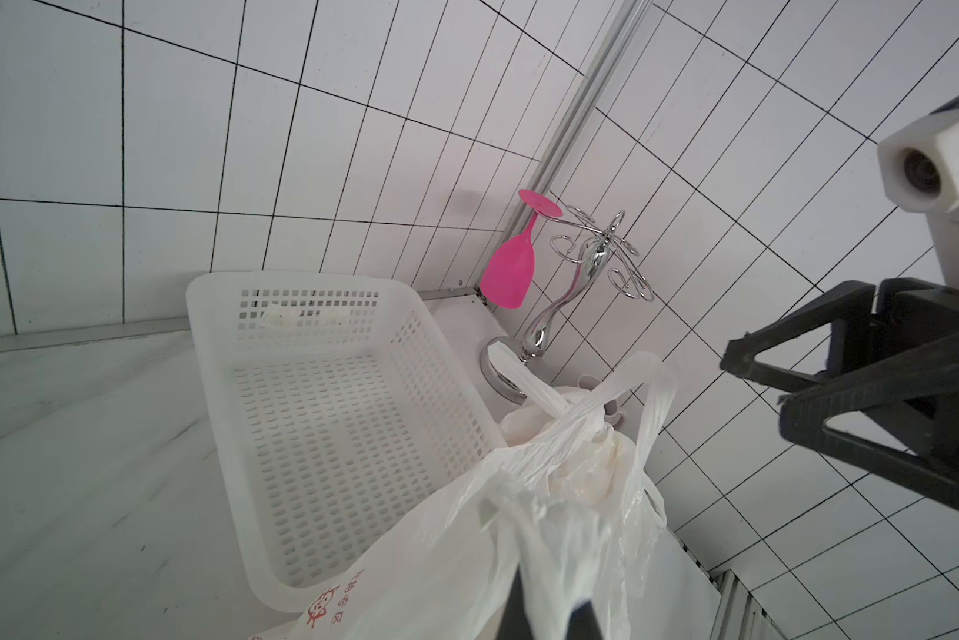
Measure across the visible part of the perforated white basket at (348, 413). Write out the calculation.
Physical span: about 26.1 cm
Opposite edges: (218, 450), (475, 390)
Apparent span = sqrt((475 - 218)^2 + (450 - 390)^2) = 264 px
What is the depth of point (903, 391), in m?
0.148
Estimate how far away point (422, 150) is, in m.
0.586
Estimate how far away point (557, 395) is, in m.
0.491
